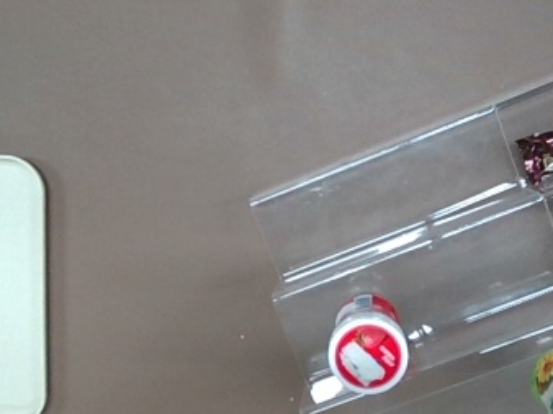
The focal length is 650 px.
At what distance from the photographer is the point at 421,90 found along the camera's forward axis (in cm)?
55.5

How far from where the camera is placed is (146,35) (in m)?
0.590

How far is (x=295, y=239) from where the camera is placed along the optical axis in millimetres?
582

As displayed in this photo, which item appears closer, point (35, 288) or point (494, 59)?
point (494, 59)

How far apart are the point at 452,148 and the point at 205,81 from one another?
0.223m

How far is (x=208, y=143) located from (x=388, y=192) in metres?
0.165

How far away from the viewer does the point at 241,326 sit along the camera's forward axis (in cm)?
59.7

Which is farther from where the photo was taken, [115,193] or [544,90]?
[115,193]

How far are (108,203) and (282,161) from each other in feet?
0.536

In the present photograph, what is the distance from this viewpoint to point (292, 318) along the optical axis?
572 millimetres

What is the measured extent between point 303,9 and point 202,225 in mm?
208

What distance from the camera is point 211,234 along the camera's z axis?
0.595 meters

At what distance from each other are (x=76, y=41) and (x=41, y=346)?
27.9cm

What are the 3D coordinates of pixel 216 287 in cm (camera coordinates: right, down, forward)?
(-5.4, 7.3, 59.7)

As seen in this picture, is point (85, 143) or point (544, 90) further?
point (85, 143)

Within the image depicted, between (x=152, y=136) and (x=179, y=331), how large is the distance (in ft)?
0.585

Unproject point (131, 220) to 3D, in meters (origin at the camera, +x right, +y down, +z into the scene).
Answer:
(-0.130, 0.013, 0.606)

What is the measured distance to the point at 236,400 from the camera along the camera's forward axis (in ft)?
1.980

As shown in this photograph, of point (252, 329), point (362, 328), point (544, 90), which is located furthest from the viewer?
point (252, 329)

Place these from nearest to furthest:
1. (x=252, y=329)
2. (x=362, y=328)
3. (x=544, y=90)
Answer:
(x=362, y=328) < (x=544, y=90) < (x=252, y=329)

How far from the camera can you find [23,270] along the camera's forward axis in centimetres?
62.7

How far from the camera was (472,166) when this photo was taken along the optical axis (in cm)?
55.1

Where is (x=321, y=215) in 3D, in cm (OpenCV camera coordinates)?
(4.0, 0.8, 57.5)
